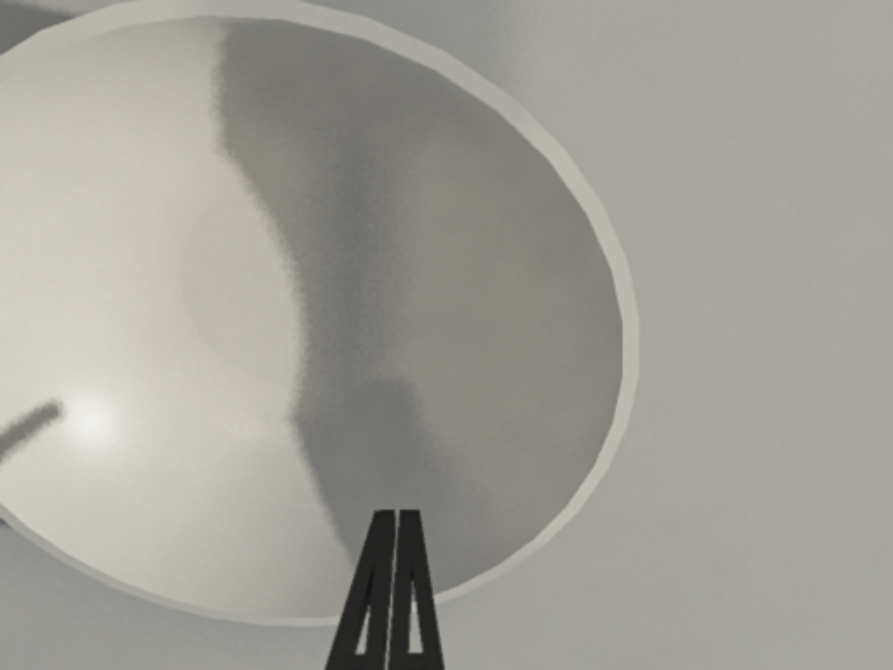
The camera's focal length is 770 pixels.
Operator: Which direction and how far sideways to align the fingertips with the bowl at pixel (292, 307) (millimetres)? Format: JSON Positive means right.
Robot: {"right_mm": -28}
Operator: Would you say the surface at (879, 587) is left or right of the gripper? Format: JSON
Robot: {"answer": "right"}
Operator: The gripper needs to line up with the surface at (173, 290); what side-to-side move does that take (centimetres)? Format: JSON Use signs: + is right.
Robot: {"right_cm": -5.4}
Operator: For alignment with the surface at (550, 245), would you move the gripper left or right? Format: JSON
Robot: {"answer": "right"}
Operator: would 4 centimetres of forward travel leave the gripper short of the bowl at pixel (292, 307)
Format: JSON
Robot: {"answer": true}
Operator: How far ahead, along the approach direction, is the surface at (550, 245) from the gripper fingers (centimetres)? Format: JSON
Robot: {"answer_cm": 4.3}
